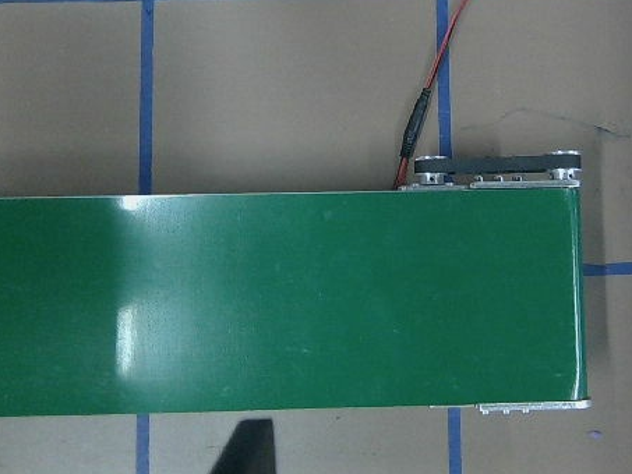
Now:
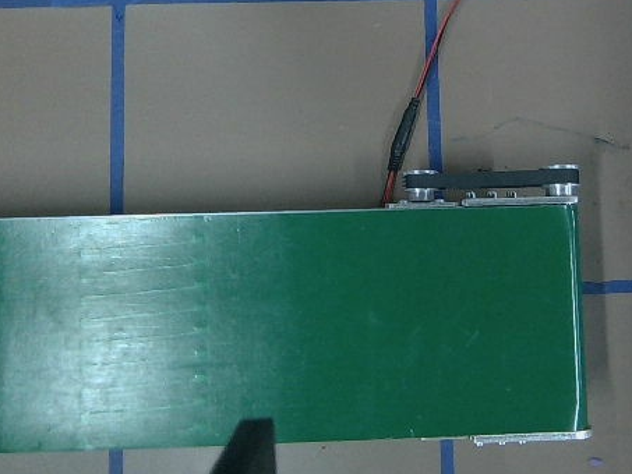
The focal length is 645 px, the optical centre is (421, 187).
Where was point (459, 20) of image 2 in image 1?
[469, 14]
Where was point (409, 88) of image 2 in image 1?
[421, 79]
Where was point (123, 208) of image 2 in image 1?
[151, 189]
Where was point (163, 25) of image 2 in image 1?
[190, 18]
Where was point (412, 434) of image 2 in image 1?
[421, 402]
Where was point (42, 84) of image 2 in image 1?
[76, 73]
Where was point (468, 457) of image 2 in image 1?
[474, 425]
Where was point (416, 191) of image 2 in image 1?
[427, 175]
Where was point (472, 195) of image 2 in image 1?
[479, 179]
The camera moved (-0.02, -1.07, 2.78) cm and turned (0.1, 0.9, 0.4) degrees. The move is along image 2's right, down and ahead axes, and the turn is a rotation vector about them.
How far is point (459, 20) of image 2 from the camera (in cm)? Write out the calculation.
Match in image 1: (469, 14)
Lens distortion: small
Without the rotation = (469, 14) rotated by (-0.1, -0.9, -0.4) degrees = (458, 15)
Parallax in y = 15 - 20 = -5 px, too small to triangulate
Depth by eye ≈ 51.0 cm
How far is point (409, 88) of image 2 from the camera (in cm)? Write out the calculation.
Match in image 1: (421, 79)
Lens distortion: small
Without the rotation = (421, 79) rotated by (-0.1, -0.9, -0.4) degrees = (410, 80)
Parallax in y = 80 - 88 = -8 px, too small to triangulate
Depth by eye ≈ 50.4 cm
